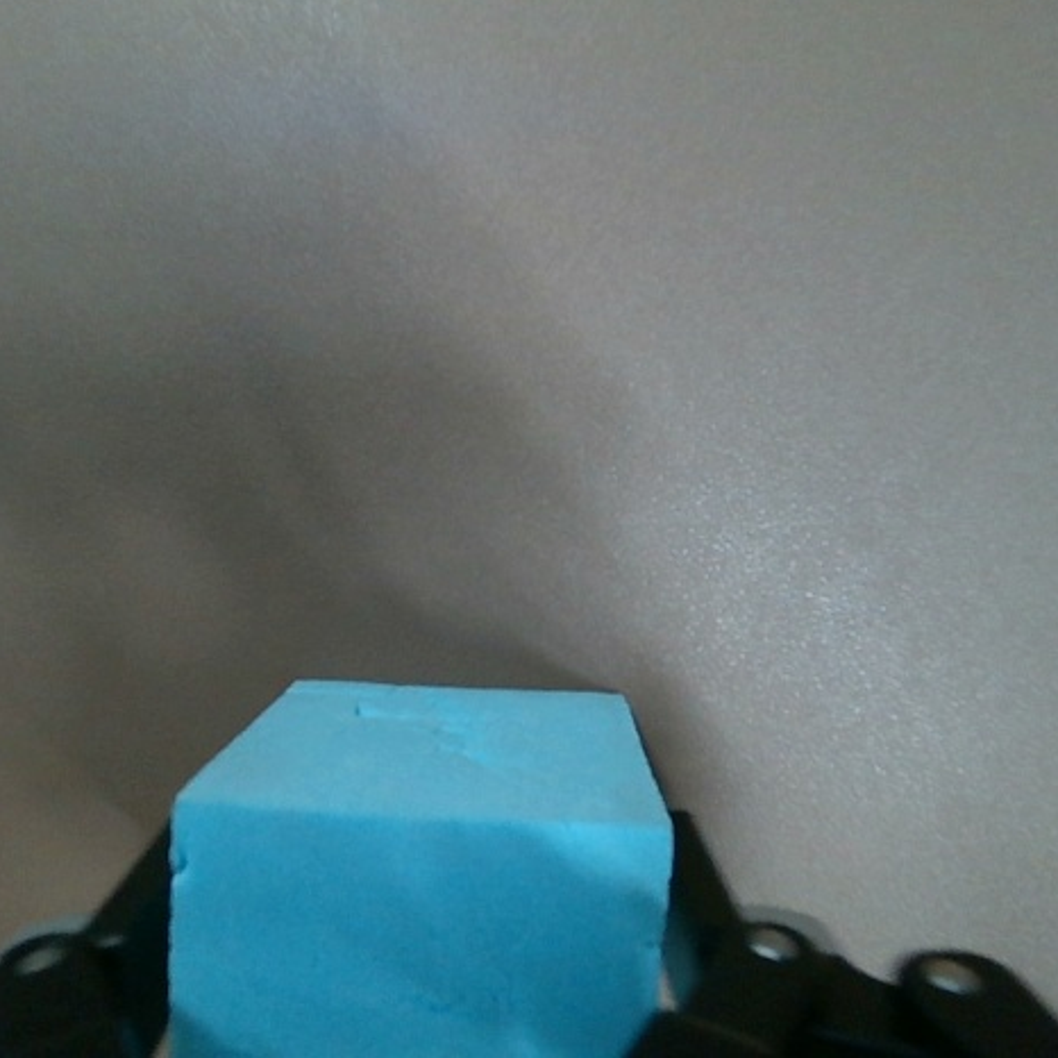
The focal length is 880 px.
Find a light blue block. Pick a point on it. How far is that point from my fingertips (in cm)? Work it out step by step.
Where the fingertips would meet: at (433, 836), depth: about 16.4 cm
Light blue block: at (423, 870), depth: about 10.3 cm
Ahead = object depth - fingertip depth = 10.3 - 16.4 = -6.1 cm
Right of the fingertips: about 0.3 cm
Down from the fingertips: about -1.8 cm
Total distance = sqrt(ahead^2 + right^2 + down^2) = sqrt((-6.1)^2 + 0.3^2 + (-1.8)^2) = 6.4 cm
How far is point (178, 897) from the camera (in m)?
0.105
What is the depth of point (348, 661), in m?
0.161
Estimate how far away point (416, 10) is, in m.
0.152
